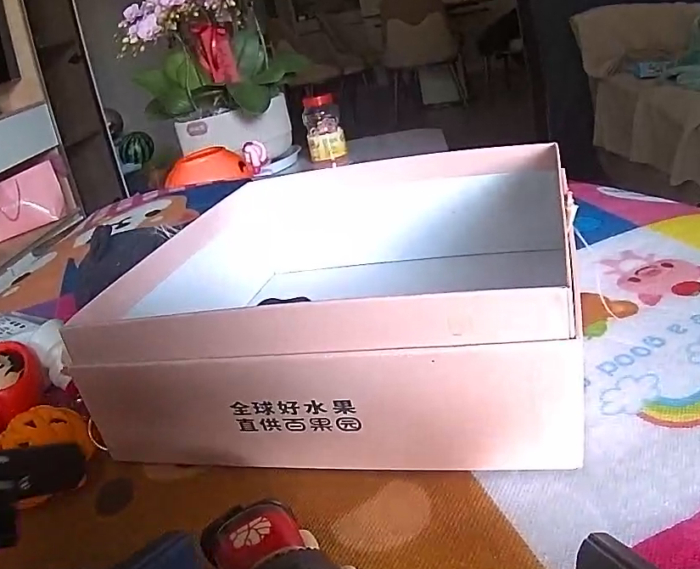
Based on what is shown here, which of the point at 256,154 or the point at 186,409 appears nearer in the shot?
the point at 186,409

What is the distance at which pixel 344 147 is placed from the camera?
133.8 cm

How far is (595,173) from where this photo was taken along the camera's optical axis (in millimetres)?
2006

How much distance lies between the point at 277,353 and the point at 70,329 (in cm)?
9.1

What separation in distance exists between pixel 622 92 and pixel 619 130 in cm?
11.1

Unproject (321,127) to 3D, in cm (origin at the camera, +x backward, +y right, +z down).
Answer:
(-132.3, -6.3, -33.5)

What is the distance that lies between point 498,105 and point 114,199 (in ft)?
7.465

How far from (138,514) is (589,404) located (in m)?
0.179

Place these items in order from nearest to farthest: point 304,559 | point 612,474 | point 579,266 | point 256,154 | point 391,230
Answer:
1. point 304,559
2. point 612,474
3. point 579,266
4. point 391,230
5. point 256,154

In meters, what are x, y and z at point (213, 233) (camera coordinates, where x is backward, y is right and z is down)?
(-0.346, -0.075, -0.029)

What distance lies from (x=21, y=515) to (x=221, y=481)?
0.325 feet

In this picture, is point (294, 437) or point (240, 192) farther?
point (240, 192)

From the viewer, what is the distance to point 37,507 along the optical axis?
24.2 cm

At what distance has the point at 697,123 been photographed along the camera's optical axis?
1.053 metres

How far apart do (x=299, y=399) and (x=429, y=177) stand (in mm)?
189

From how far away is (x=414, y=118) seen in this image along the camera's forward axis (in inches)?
155.81

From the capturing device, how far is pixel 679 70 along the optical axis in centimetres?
130.5

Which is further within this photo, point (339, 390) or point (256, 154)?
point (256, 154)

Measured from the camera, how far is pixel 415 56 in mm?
3698

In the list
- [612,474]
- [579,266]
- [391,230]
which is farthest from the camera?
[391,230]

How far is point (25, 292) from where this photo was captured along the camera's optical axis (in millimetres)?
494

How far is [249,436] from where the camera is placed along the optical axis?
0.746 ft

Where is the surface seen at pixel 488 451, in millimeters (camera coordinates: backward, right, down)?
(-202, 46, 55)
